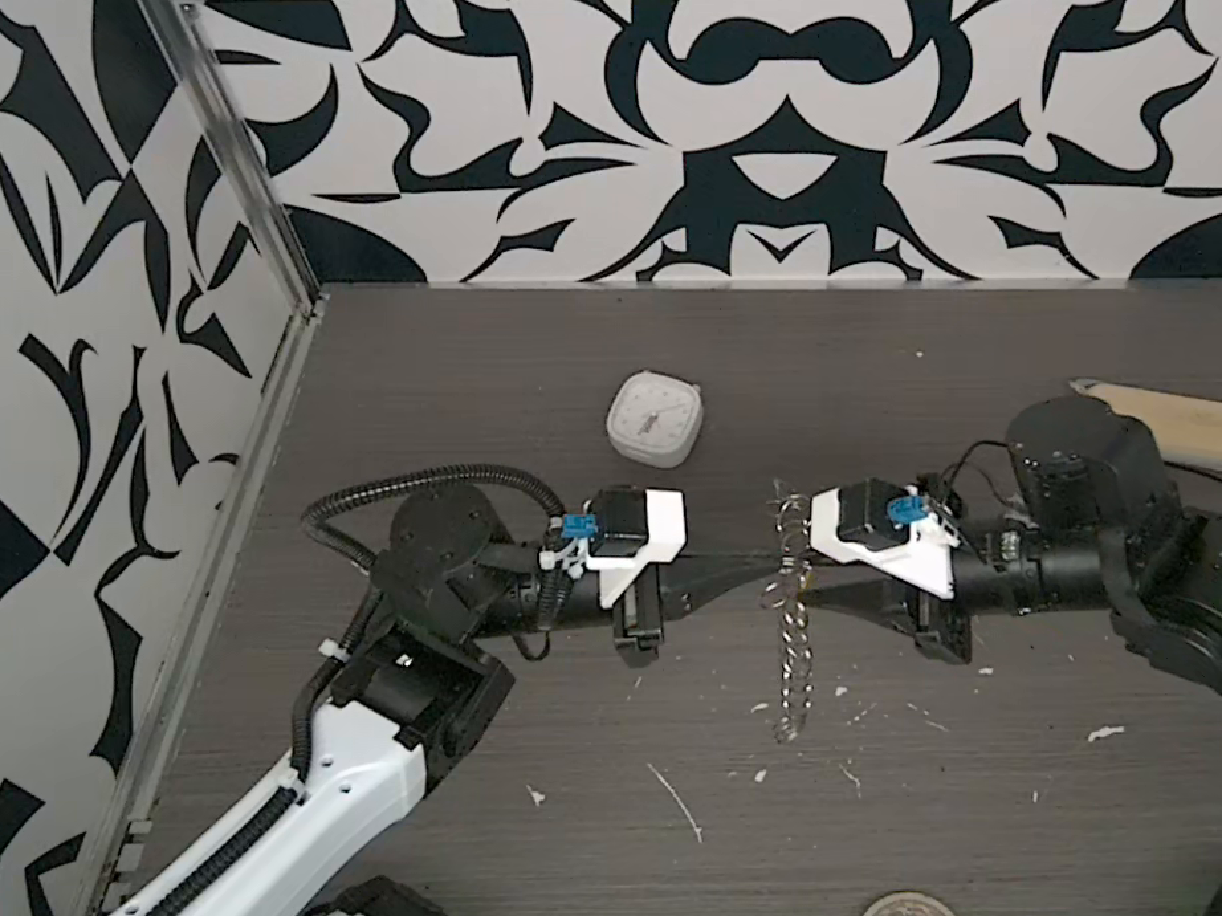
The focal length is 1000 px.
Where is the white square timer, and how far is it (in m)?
(654, 418), 1.068 m
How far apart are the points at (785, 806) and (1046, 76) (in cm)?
77.2
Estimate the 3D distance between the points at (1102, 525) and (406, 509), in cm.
36.8
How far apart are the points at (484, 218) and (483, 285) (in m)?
0.101
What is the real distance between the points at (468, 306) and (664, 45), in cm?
42.6
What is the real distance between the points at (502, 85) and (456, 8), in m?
0.093
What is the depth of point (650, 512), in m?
0.532
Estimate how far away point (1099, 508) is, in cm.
50.3
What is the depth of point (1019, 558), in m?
0.548
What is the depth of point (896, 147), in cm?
113.5
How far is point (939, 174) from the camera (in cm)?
115.1
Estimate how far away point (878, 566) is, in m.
0.538
